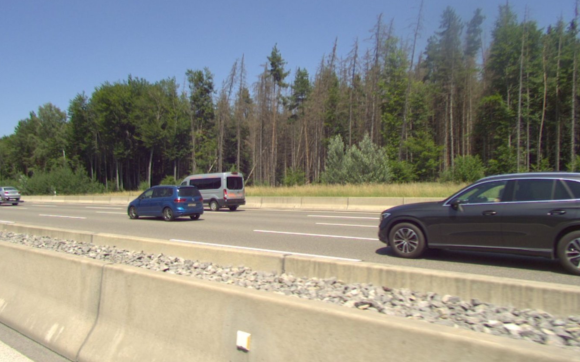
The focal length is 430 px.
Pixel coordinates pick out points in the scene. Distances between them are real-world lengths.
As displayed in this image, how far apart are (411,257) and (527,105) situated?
5184 centimetres

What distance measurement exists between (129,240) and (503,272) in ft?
31.5

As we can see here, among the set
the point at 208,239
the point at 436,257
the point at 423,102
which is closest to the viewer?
the point at 436,257

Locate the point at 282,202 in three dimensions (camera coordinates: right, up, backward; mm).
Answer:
(-525, -1484, -29928)

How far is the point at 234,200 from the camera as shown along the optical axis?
59.7ft

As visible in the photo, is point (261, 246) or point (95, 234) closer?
point (261, 246)

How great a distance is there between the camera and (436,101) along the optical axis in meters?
63.9

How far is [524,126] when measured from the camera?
60.9 m

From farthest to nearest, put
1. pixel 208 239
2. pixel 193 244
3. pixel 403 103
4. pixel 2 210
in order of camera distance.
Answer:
pixel 403 103, pixel 2 210, pixel 208 239, pixel 193 244

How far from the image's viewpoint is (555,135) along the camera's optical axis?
60.0 meters

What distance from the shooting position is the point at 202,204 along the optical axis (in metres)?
17.7

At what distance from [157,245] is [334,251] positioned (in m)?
4.71

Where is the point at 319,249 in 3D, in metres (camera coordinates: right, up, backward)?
(0.66, -1.57, -10.16)

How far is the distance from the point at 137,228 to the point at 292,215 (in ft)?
31.7

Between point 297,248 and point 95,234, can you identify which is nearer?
point 297,248

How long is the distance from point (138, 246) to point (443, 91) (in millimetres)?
56510

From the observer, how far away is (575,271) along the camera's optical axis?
7.62 metres

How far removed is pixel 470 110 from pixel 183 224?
53.5 meters

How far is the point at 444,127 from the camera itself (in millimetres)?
70987

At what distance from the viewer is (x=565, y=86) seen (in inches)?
2224

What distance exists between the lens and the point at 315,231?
1442 cm

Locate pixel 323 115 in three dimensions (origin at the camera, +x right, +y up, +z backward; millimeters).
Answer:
(4772, 9254, -63752)
